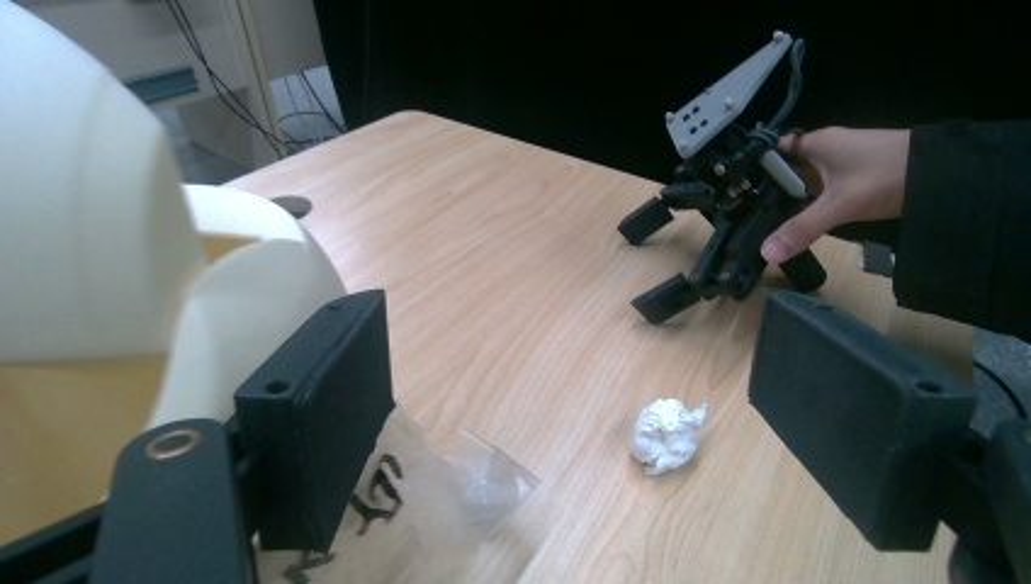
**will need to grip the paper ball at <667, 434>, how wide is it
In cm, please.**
3.2 cm

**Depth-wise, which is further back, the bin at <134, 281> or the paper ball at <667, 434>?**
The paper ball is deeper.

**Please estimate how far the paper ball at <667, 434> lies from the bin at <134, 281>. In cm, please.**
Looks like 23.2 cm.

